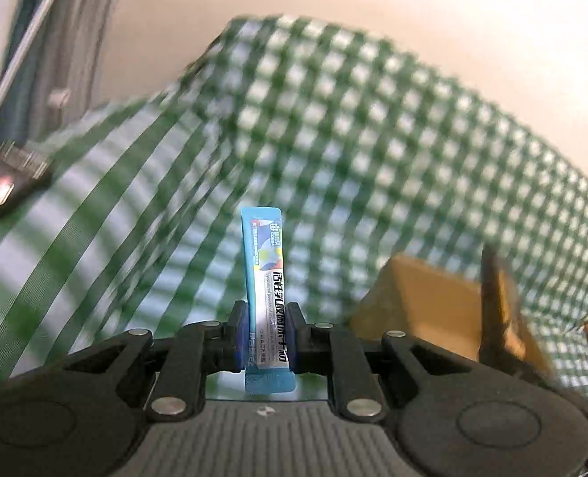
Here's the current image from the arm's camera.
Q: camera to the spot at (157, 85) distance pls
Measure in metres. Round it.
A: 0.77 m
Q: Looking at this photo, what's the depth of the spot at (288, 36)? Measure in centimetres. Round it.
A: 57 cm
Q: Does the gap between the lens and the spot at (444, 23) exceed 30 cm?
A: yes
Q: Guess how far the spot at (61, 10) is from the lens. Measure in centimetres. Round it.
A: 44 cm
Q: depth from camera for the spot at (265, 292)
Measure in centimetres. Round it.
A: 15 cm
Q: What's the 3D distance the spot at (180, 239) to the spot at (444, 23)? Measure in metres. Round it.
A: 0.78 m
